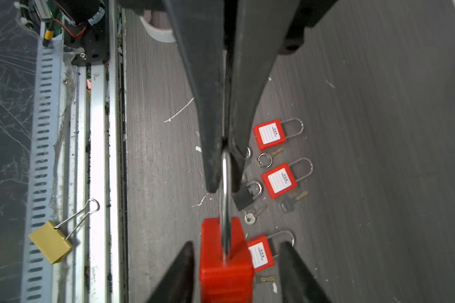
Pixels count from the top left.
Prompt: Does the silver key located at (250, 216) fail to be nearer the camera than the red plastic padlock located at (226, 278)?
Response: yes

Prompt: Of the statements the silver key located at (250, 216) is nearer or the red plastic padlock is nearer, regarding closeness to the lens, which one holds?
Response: the red plastic padlock is nearer

